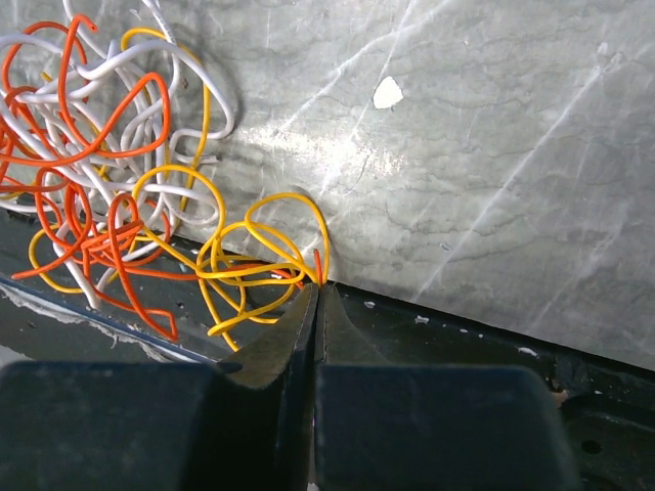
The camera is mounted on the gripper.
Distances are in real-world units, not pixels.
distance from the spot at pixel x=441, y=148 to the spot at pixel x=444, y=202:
0.02 meters
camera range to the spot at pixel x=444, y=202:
0.13 meters
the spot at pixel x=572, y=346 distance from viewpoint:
0.14 meters
